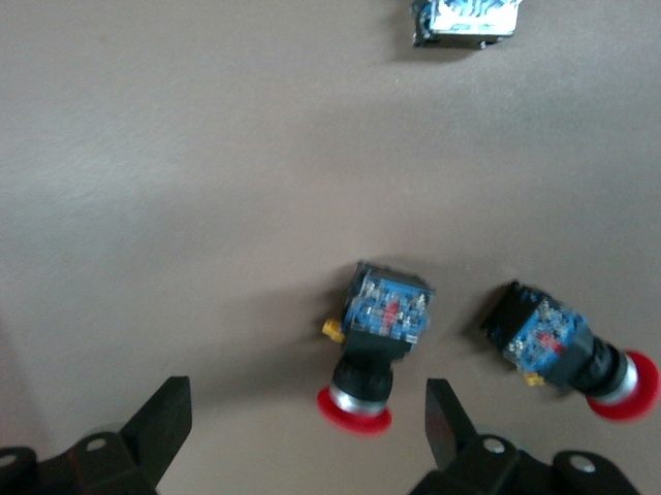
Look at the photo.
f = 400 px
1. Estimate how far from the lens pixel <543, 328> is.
18.3 centimeters, roughly.
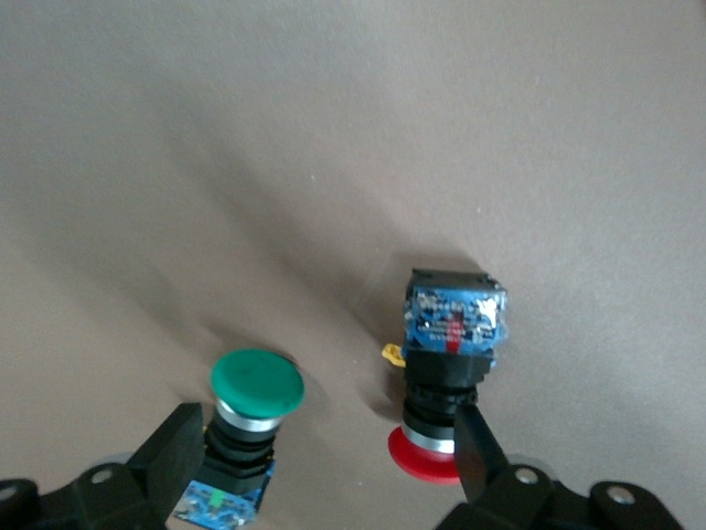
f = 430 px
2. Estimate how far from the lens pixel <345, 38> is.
15.7 centimeters, roughly.
